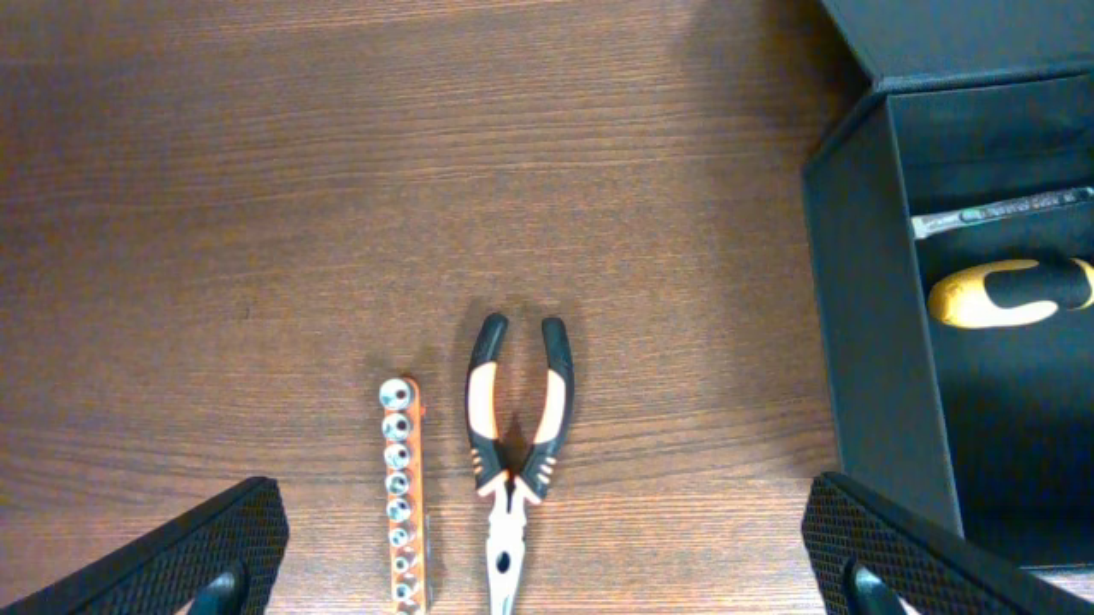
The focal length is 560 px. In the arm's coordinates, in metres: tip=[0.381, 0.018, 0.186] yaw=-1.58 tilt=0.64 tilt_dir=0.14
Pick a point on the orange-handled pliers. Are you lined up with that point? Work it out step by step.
Orange-handled pliers: at (518, 487)
Spot straight below the gripper: (584, 438)
Gap right in the image ≈ -0.031 m
Gap up in the image ≈ -0.023 m
Image right, in the arm's axes = (cos(yaw), sin(yaw)) = (cos(-1.58), sin(-1.58)) = (-0.009, -1.000)
Image up, in the arm's axes = (-sin(yaw), cos(yaw)) = (1.000, -0.009)
Move = gap right · image right + gap up · image up = -0.031 · (-0.009, -1.000) + (-0.023) · (1.000, -0.009) = (-0.023, 0.031) m
Goal = tip + move = (0.381, 0.018) + (-0.023, 0.031) = (0.358, 0.049) m
Distance to move = √((-0.023)² + 0.031²) = 0.039 m
Lined up (within 0.02 m)? 0.039 ≥ 0.02, so no
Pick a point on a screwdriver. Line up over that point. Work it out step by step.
Screwdriver: at (1004, 292)
Spot straight below the gripper: (584, 438)
Gap right in the image ≈ 0.191 m
Gap up in the image ≈ 0.069 m
Image right, in the arm's axes = (cos(yaw), sin(yaw)) = (cos(-1.58), sin(-1.58)) = (-0.009, -1.000)
Image up, in the arm's axes = (-sin(yaw), cos(yaw)) = (1.000, -0.009)
Move = gap right · image right + gap up · image up = 0.191 · (-0.009, -1.000) + 0.069 · (1.000, -0.009) = (0.067, -0.192) m
Goal = tip + move = (0.381, 0.018) + (0.067, -0.192) = (0.448, -0.174) m
Distance to move = √(0.067² + (-0.192)²) = 0.203 m
Lined up already (within 0.02 m)? 0.203 ≥ 0.02, so no
